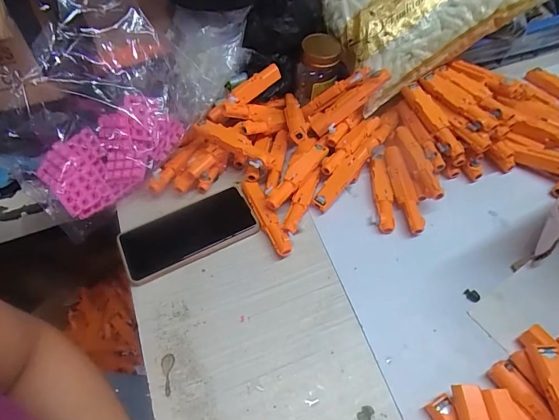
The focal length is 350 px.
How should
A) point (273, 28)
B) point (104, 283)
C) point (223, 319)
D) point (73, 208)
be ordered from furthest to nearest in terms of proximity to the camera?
point (104, 283)
point (273, 28)
point (73, 208)
point (223, 319)

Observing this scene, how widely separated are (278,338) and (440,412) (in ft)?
0.523

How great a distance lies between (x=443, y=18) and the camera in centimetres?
47.5

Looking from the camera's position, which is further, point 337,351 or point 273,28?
point 273,28

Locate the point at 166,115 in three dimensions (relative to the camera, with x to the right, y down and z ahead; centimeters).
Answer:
(-14.7, -12.2, 44.6)

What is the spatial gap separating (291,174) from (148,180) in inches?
7.27

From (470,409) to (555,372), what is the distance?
3.17 inches

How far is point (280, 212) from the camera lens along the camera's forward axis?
450mm

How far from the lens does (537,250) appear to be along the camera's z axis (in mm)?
373

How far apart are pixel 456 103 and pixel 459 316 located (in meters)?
0.269

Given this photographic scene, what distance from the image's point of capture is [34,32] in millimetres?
395

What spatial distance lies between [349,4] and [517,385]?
19.83 inches

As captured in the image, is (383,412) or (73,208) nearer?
(383,412)

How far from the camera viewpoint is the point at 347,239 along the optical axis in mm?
434

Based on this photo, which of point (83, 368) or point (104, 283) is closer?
point (83, 368)

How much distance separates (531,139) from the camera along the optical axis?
48.6 centimetres

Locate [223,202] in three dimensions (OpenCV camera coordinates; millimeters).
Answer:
(-76, -10, 460)

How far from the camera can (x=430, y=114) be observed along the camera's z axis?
1.558 feet

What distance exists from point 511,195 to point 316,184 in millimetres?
253

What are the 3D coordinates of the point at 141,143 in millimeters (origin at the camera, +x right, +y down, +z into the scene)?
(-180, -87, 449)

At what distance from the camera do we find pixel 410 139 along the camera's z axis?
18.27 inches

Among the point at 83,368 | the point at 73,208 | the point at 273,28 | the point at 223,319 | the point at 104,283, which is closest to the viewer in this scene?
the point at 83,368

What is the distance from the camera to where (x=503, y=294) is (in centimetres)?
38.3
